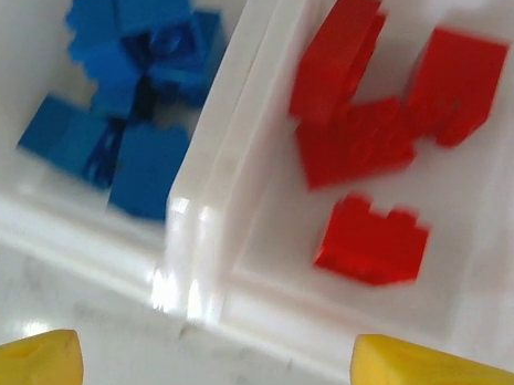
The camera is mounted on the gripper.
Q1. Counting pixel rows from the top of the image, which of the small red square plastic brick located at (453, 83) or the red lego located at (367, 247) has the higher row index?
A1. the red lego

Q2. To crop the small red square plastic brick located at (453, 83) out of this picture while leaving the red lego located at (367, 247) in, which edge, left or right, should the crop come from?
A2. right

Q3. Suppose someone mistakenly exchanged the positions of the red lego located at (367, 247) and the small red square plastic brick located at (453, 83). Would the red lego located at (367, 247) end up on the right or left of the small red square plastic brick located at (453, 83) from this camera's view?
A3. right

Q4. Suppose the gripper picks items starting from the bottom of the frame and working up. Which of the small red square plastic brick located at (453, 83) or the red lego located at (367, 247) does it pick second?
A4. the small red square plastic brick

